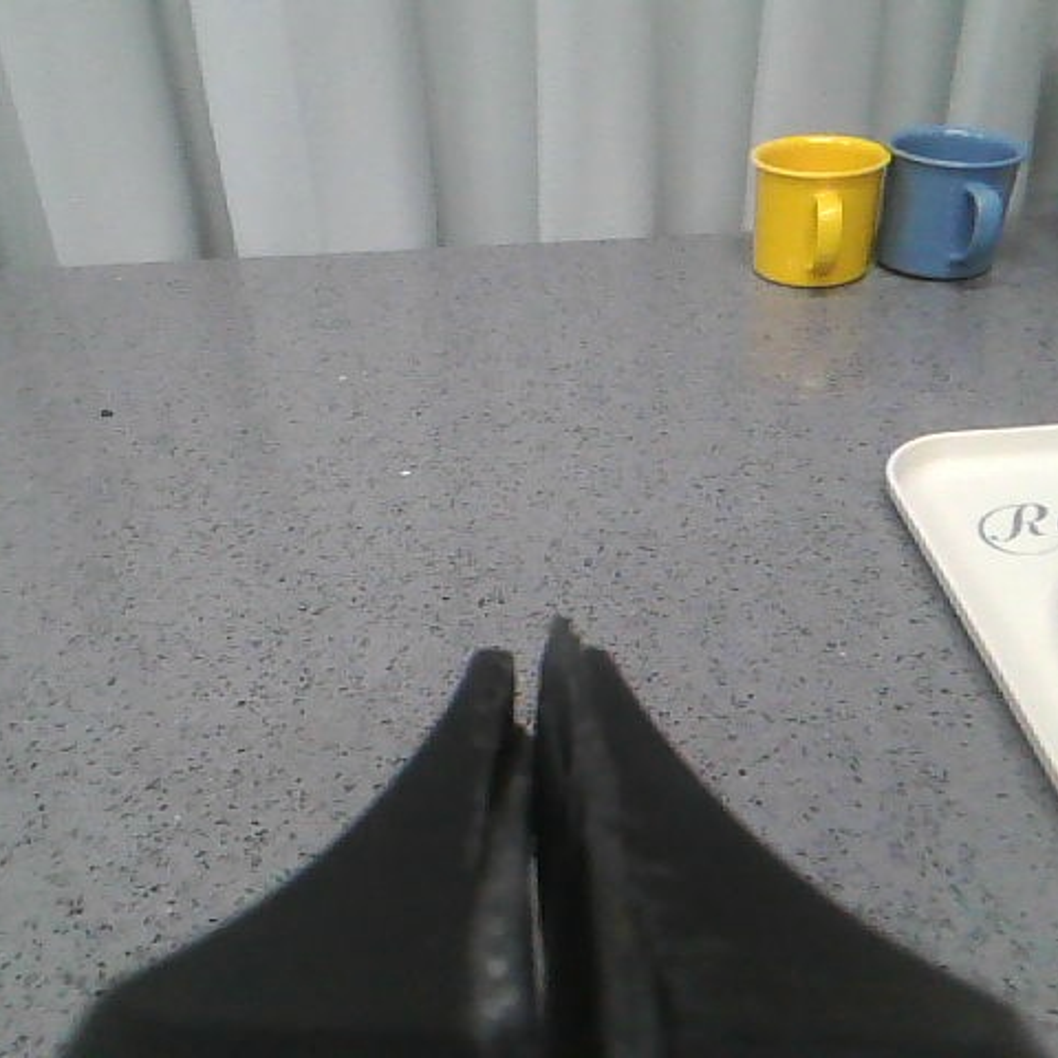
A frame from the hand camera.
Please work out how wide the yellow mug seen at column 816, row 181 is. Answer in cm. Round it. 7 centimeters
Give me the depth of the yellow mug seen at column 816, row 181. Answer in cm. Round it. 58 centimeters
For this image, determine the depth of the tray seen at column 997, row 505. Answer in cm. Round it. 42 centimeters
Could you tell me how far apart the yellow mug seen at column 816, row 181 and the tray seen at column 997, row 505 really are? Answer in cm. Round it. 24 centimeters
